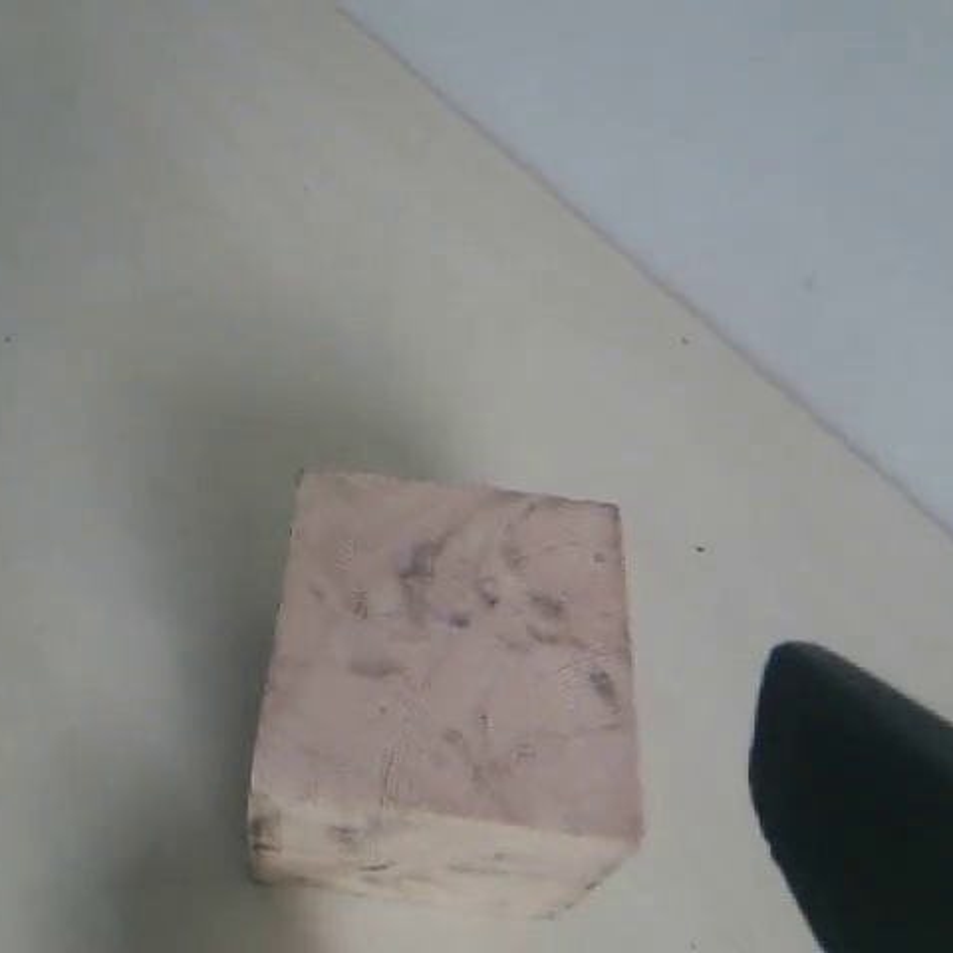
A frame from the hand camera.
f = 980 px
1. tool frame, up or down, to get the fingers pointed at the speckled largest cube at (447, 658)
down
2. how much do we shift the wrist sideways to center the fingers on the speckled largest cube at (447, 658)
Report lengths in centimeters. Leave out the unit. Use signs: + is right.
1.9
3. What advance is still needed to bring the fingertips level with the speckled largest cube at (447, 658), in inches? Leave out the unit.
3.0
